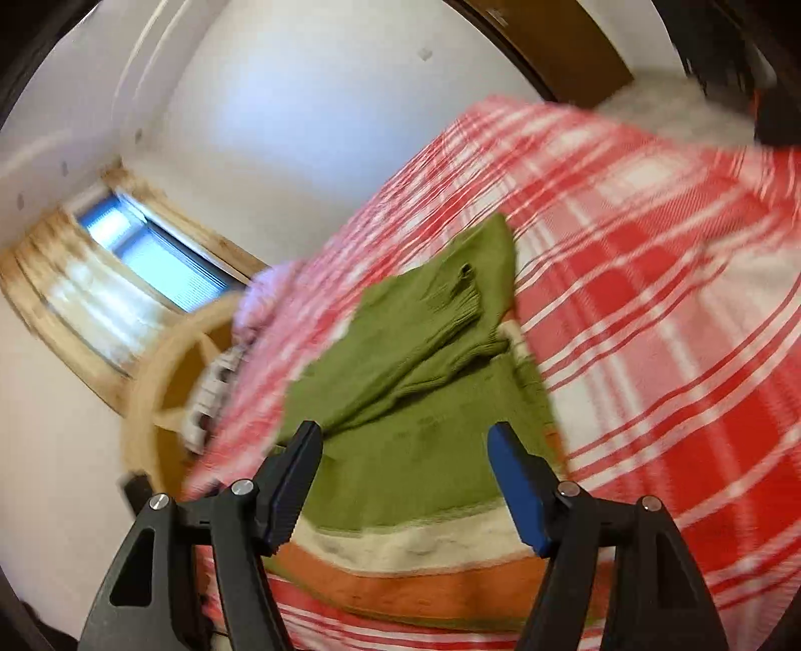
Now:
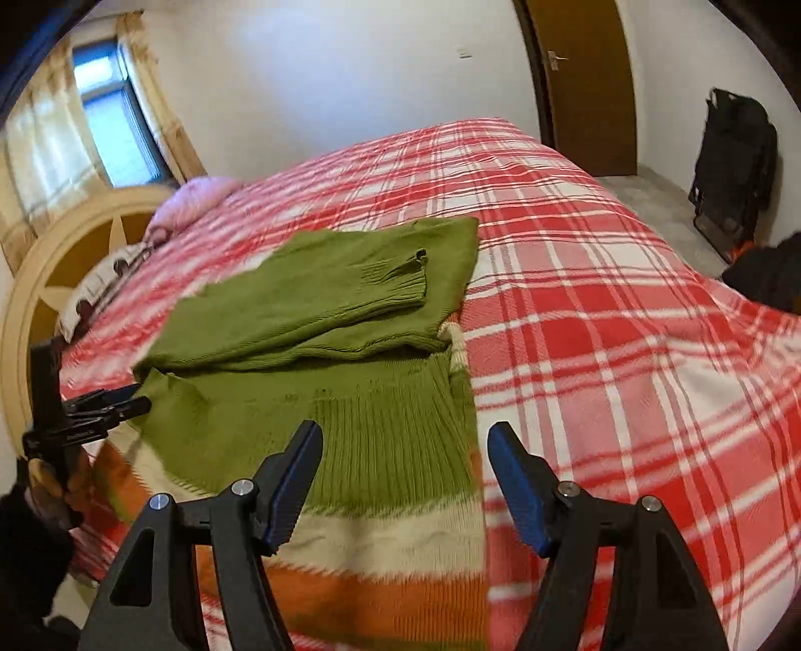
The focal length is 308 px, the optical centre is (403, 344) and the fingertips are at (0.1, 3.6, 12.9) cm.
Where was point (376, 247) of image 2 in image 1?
[431, 278]
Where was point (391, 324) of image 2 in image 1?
[462, 342]
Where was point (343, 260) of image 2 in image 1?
[410, 299]
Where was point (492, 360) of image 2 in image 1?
[552, 341]
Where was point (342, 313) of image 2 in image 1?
[421, 348]
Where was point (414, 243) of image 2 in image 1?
[459, 261]
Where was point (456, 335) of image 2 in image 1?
[513, 331]
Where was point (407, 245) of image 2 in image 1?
[455, 264]
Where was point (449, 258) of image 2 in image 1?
[489, 263]
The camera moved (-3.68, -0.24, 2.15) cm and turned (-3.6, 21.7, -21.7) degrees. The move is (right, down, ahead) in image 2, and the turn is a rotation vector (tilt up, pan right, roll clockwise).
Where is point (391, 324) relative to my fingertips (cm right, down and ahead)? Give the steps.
Match in image 1: (462, 342)
Lens distortion: small
Without the rotation = (462, 342) rotated by (3.6, -21.7, 21.7) degrees = (347, 323)
Shift in x = 347 - 391 = -44 px
Pixels from centre = 347 - 403 = -56 px
Depth = (focal length * move right - pixels from centre * move ahead) / shift = (308 * (-3.68) - (-56) * 2.15) / (-44) = (-1133.44 - (-120.4)) / (-44) = -1013.04 / (-44) = 23.0 cm
Right of the camera = (x - centre x) * depth / focal length = (391 - 403) * 23.0 / 308 = -0.9 cm
Down from the camera = (y - centre y) * depth / focal length = (324 - 344) * 23.0 / 308 = -1.5 cm
From the fingertips = (right, down, depth) - fingertips = (-0.9, -1.5, 23.0) - (0.1, 3.6, 12.9) = (-1.0, -5.1, 10.1) cm
Between the fingers? no
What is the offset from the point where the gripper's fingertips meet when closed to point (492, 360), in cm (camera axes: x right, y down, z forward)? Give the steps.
Match in image 1: (552, 341)
Lens distortion: too large to triangulate
Depth by eye ~ 19.2 cm
Right of the camera ~ 5.7 cm
Down from the camera ~ 1.0 cm
From the fingertips = (right, down, depth) - fingertips = (5.7, 1.0, 19.2) - (0.1, 3.6, 12.9) = (5.6, -2.6, 6.3) cm
Between the fingers? no
